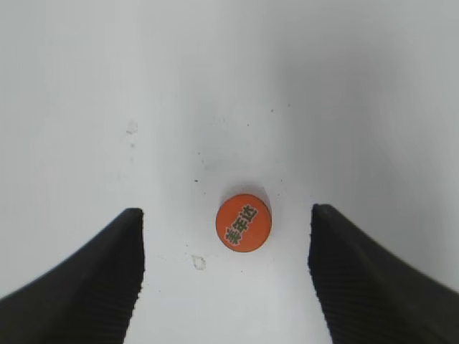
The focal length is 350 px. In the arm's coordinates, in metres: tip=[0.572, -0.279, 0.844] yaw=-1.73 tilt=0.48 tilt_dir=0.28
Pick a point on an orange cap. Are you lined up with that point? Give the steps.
Orange cap: pixel (244, 216)
Spot straight below the gripper: (248, 211)
Error right in the image ≈ -0.003 m
Error up in the image ≈ -0.002 m
Image right, in the arm's axes = (cos(yaw), sin(yaw)) = (cos(-1.73), sin(-1.73)) = (-0.159, -0.987)
Image up, in the arm's axes = (-sin(yaw), cos(yaw)) = (0.987, -0.159)
Move = error right · image right + error up · image up = -0.003 · (-0.159, -0.987) + (-0.002) · (0.987, -0.159) = (-0.001, 0.003) m
New position = tip + move = (0.572, -0.279) + (-0.001, 0.003) = (0.571, -0.276) m
Distance to move = √((-0.001)² + 0.003²) = 0.003 m
Lined up (within 0.02 m)? 0.003 < 0.02, so yes
